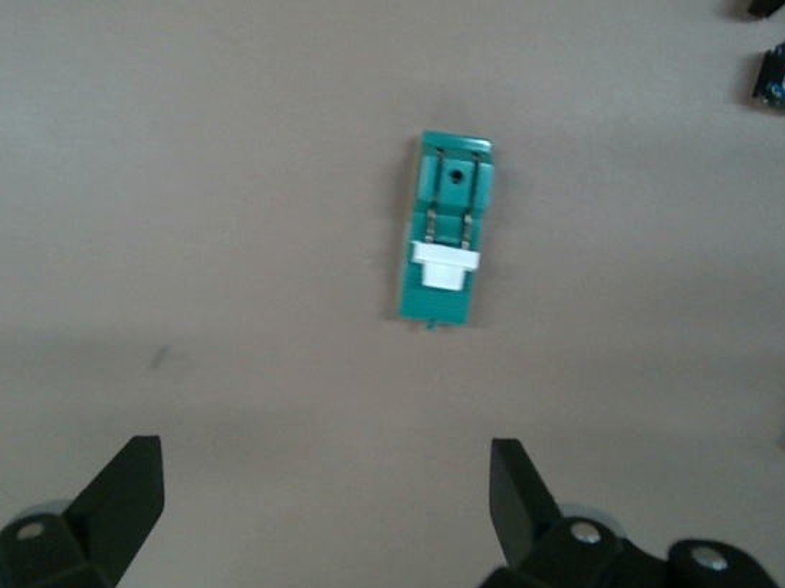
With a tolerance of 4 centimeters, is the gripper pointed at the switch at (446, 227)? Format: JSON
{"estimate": false}

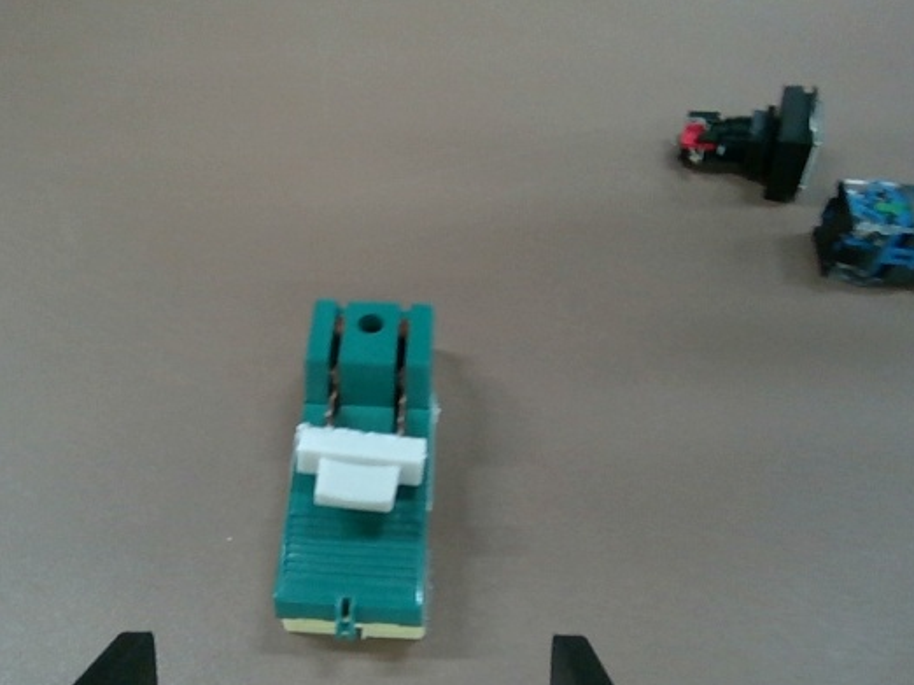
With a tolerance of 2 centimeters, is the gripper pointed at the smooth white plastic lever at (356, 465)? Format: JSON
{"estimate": false}

